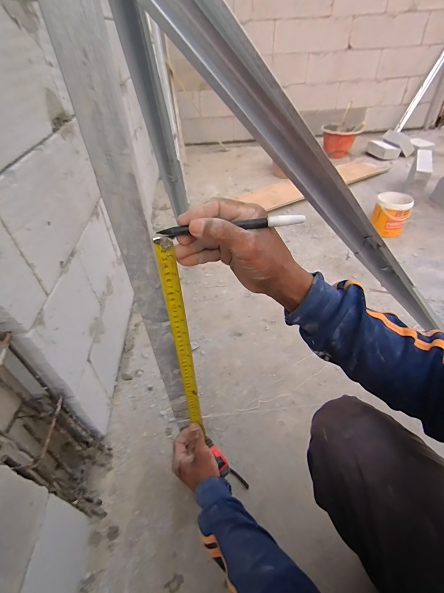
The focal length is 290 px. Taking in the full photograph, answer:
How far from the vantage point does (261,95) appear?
28.7 centimetres

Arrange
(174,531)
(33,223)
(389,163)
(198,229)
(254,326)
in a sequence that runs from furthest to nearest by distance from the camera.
(389,163) → (254,326) → (174,531) → (33,223) → (198,229)

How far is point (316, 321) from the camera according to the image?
0.32m

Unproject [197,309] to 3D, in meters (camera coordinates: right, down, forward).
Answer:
(-0.095, 0.049, 1.115)

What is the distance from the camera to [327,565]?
0.57m

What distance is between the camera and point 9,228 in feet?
1.47

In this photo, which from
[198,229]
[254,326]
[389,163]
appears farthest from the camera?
[389,163]

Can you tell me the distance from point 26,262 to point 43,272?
48mm

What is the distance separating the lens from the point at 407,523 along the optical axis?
12.65 inches

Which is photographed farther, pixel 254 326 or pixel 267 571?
pixel 254 326

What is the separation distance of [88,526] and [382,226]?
1.63 meters

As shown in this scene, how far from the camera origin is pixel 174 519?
2.055 ft

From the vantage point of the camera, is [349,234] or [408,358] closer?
[408,358]

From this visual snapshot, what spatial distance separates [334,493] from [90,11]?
512mm

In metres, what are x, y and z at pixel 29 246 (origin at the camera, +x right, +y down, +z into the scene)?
(-0.329, -0.086, 0.493)

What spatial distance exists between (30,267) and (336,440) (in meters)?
0.53

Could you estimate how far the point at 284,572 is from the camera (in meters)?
0.34

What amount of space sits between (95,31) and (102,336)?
693mm

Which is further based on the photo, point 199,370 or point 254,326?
point 254,326

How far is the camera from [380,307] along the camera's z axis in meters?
1.06

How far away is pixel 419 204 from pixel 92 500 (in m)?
2.07

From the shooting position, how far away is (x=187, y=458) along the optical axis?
1.786 ft

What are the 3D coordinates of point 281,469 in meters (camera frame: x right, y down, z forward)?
(0.143, 0.414, 0.693)
